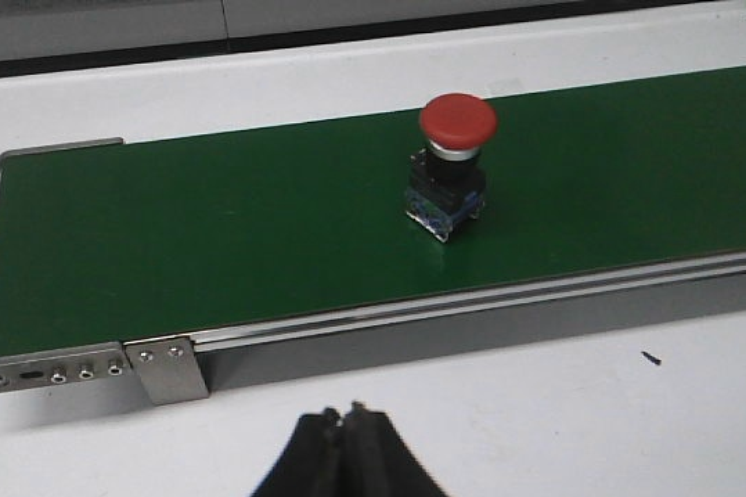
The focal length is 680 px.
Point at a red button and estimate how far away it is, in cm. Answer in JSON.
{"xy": [458, 121], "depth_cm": 34.8}
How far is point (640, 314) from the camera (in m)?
0.455
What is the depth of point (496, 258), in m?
0.388
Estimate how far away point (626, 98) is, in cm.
46.5
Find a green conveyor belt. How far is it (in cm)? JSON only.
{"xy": [123, 242], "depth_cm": 39.5}
